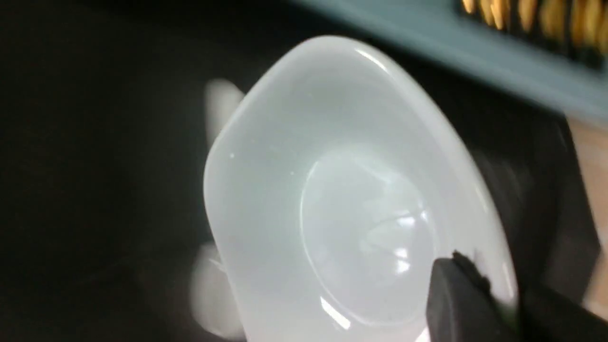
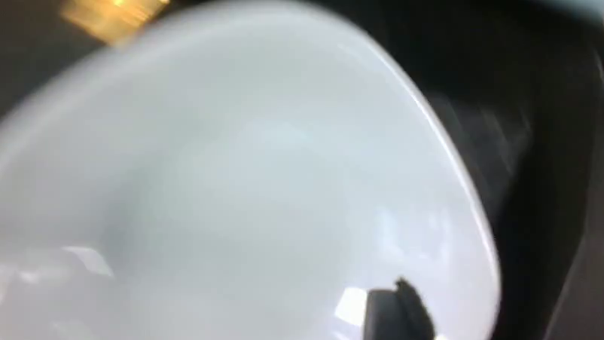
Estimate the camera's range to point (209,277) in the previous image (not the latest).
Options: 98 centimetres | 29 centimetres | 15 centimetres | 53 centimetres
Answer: 29 centimetres
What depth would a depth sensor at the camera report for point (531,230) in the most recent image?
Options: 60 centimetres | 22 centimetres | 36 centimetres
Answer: 22 centimetres
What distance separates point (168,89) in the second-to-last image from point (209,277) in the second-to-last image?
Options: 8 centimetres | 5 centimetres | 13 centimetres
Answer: 13 centimetres
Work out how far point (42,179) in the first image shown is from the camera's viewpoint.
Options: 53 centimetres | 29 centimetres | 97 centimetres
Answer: 29 centimetres
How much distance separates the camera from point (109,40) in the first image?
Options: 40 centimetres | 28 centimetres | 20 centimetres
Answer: 28 centimetres
